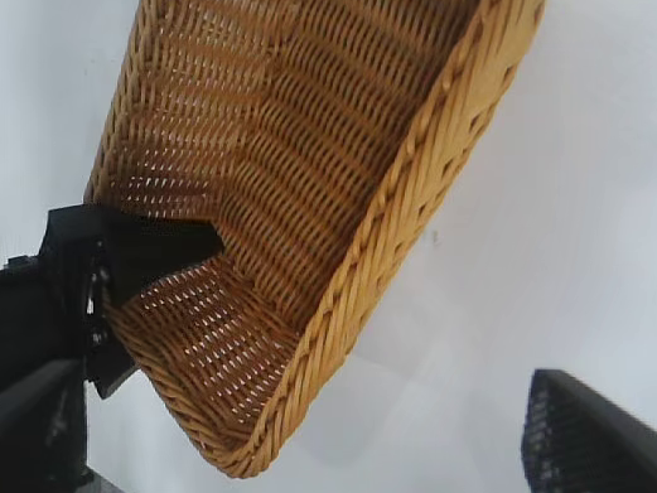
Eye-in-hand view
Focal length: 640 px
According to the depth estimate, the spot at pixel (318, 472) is 36.5 cm from the camera.
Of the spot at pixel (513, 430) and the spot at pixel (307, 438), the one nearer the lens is the spot at pixel (513, 430).
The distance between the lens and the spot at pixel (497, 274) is 29.1 cm.
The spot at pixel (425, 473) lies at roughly 32.0 cm from the camera.
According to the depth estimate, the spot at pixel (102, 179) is 33.4 cm from the camera.
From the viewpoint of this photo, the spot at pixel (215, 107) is 35.3 cm away.
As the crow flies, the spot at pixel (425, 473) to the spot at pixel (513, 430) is 5.4 cm.
